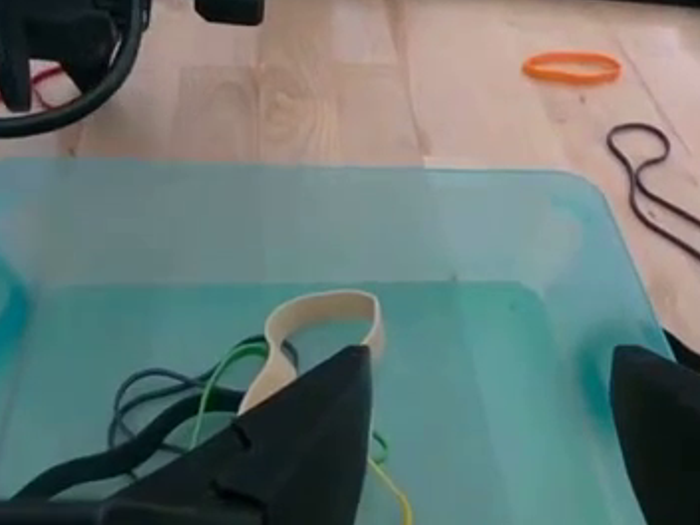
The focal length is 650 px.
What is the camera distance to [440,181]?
0.28 meters

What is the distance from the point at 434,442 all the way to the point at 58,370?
0.15 metres

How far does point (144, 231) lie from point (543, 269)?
184 mm

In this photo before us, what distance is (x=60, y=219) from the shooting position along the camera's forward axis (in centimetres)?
27.3

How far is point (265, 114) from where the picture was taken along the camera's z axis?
0.39 meters

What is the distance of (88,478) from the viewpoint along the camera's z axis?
0.785ft

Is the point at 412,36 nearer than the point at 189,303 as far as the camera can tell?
No

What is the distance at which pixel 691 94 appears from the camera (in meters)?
0.45

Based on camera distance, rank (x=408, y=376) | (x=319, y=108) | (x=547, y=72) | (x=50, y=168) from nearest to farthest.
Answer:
(x=50, y=168)
(x=408, y=376)
(x=319, y=108)
(x=547, y=72)

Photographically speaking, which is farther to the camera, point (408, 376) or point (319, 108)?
point (319, 108)

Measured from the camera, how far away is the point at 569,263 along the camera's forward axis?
29.2 cm

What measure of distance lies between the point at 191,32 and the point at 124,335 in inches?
9.33

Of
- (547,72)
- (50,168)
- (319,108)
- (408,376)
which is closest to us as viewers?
(50,168)

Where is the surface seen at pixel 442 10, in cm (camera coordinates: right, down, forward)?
(7.2, -19.4, 49.0)

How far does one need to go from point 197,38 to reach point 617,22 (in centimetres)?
33.2

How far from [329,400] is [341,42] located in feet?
1.32

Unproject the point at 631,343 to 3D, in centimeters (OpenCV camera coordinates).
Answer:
(11.2, 3.2, 24.4)

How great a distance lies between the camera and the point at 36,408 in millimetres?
260

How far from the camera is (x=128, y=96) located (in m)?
0.39

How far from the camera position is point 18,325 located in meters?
0.28

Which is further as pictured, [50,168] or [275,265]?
[275,265]

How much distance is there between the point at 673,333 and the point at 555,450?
9.8 centimetres

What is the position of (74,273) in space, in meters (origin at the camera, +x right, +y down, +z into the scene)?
(-0.118, 0.005, 0.295)
